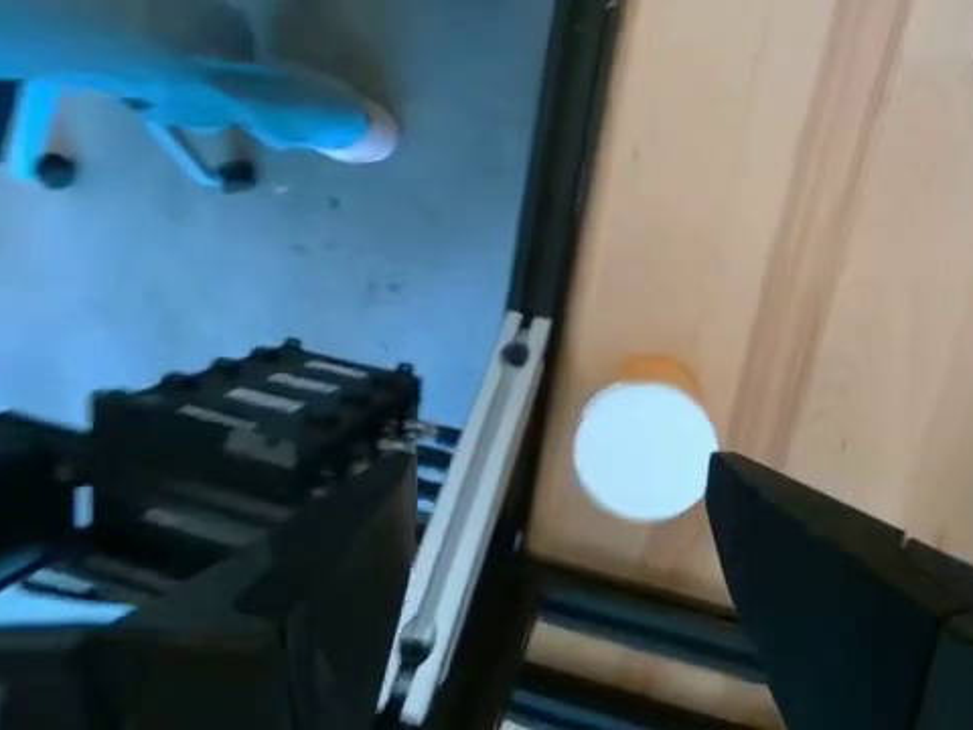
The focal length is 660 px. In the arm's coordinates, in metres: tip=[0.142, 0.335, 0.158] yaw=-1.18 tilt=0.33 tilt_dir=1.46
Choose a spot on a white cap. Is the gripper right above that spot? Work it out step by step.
White cap: at (647, 447)
Where the gripper would land: (658, 329)
Error right in the image: about 0.003 m
Error up in the image: about -0.026 m
Image right, in the arm's axes = (cos(yaw), sin(yaw)) = (cos(-1.18), sin(-1.18)) = (0.381, -0.925)
Image up, in the arm's axes = (-sin(yaw), cos(yaw)) = (0.925, 0.381)
Move = error right * image right + error up * image up = 0.003 * (0.381, -0.925) + (-0.026) * (0.925, 0.381) = (-0.023, -0.013) m
New position = tip + move = (0.142, 0.335) + (-0.023, -0.013) = (0.119, 0.322) m
Distance to move = sqrt((-0.023)^2 + (-0.013)^2) = 0.026 m
Lined up (within 0.02 m)? 0.026 >= 0.02, so no
